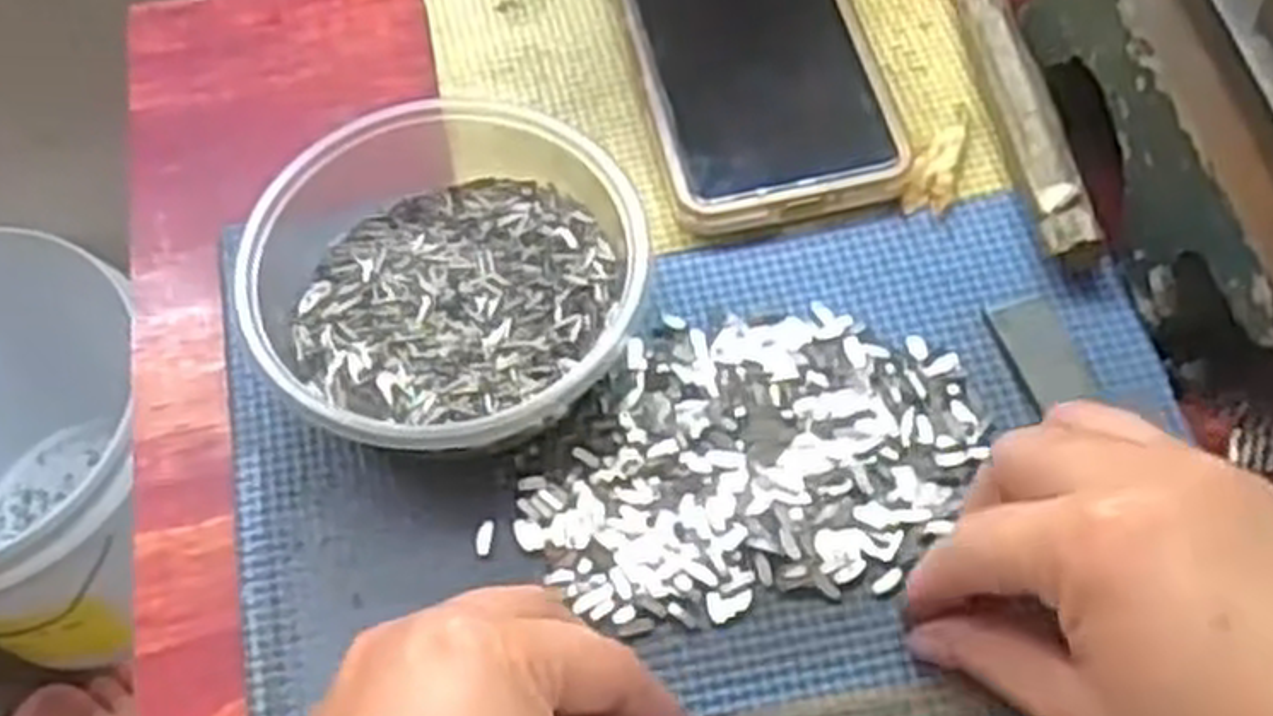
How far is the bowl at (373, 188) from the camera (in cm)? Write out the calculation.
Opposite edges: (234, 274), (651, 274)
Actual size ≈ 12.2 cm
Size in the image = 651 − 234 = 417 px
Focal length ≈ 1290 px
Distance = focal length × actual size / size in the image = 1290 × 12.2 / 417 = 37.7 cm
